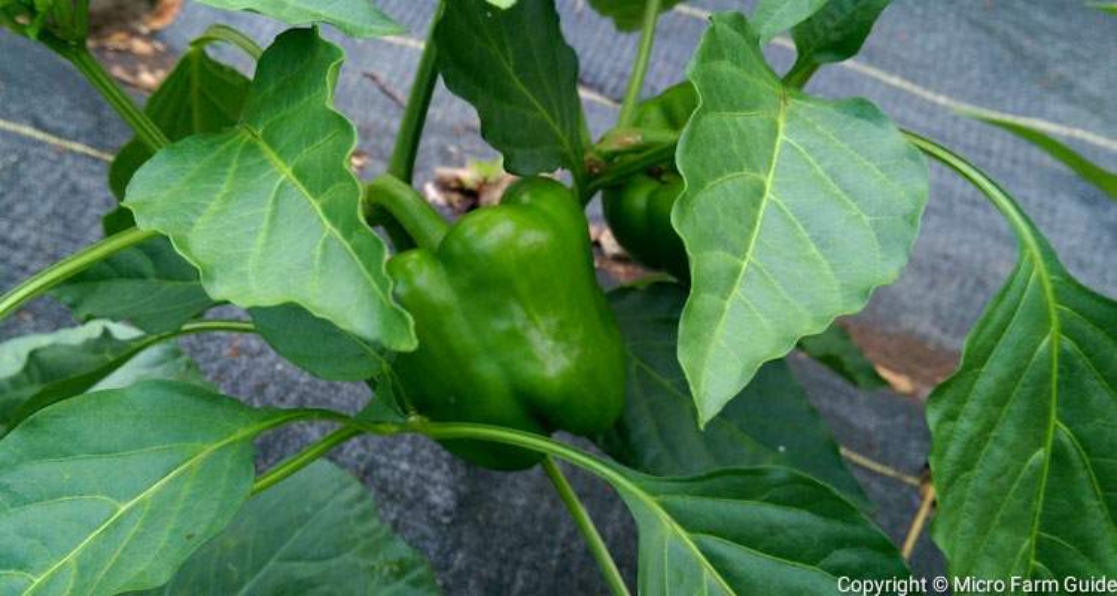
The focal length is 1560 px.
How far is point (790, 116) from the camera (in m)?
0.425
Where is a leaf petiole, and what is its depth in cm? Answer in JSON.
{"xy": [115, 96], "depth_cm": 48.5}
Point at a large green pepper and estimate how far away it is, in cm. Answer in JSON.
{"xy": [510, 321], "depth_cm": 51.5}
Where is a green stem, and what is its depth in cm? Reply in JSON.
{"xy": [983, 186], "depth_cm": 48.5}
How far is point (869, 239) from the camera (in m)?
0.405
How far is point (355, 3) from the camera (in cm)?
40.3
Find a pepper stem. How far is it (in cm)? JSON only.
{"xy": [407, 210], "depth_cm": 51.8}
